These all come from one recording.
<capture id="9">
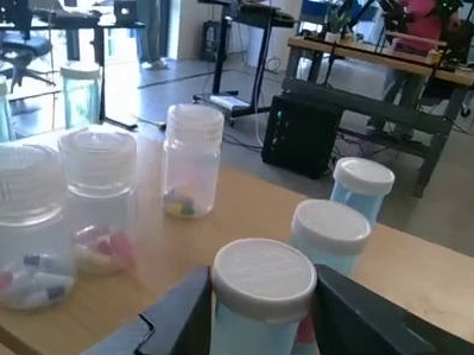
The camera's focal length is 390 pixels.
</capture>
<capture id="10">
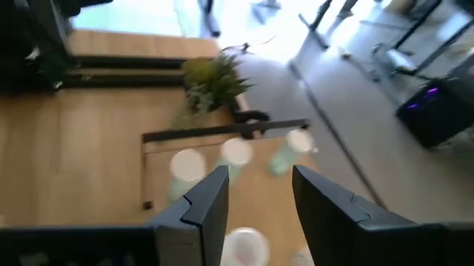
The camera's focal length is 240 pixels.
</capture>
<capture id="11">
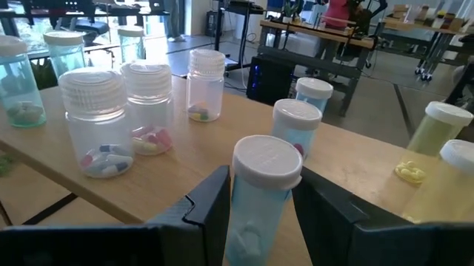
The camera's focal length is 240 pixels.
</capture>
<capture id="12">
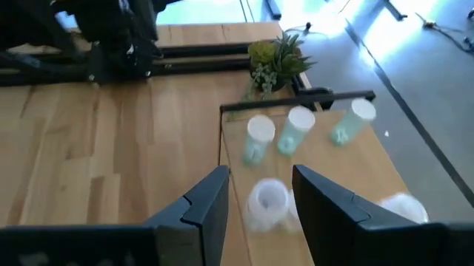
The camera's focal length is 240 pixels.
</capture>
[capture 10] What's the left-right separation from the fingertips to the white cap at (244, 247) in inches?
0.3 in to the left
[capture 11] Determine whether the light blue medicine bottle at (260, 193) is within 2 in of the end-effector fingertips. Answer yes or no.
yes
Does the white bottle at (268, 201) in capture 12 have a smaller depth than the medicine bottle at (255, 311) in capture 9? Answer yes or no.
no
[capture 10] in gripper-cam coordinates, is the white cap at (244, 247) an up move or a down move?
down
